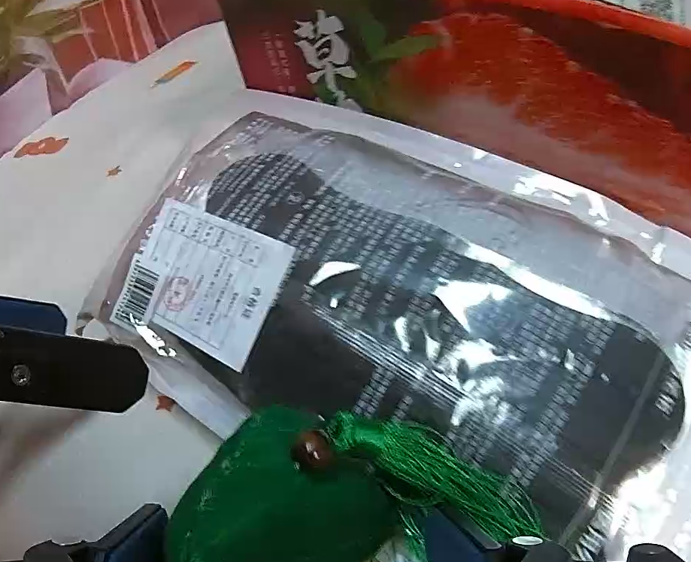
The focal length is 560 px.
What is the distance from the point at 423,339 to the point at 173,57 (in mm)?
481

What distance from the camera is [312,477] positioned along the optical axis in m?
0.134

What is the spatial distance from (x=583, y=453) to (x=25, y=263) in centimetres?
34.0

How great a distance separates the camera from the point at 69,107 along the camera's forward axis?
0.504 metres

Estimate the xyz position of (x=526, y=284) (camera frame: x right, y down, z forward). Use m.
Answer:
(0.059, 0.000, 0.178)

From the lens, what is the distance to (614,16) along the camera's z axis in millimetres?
148

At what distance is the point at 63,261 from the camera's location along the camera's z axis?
1.056 feet

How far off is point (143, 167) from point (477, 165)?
0.841 feet

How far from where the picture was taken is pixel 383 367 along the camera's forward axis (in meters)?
0.180

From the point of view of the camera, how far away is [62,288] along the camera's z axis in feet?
0.994

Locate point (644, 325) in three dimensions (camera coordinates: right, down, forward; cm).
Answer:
(9.6, 1.0, 16.2)

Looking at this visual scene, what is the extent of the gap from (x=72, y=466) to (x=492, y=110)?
228 millimetres

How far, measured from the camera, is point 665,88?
15.2 centimetres

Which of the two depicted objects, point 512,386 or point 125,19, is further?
point 125,19

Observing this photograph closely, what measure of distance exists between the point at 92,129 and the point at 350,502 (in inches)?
16.99

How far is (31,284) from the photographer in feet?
1.030

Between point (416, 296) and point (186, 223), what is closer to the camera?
point (416, 296)

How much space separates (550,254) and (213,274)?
12.7 cm

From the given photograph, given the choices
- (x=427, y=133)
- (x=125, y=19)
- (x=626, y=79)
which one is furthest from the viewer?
(x=125, y=19)

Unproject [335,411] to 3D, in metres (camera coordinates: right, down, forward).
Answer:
(-0.003, 0.043, 0.183)

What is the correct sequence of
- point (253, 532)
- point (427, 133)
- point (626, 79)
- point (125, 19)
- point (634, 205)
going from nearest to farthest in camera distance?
point (253, 532)
point (626, 79)
point (634, 205)
point (427, 133)
point (125, 19)

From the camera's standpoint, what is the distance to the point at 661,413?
0.150m

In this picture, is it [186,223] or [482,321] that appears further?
[186,223]
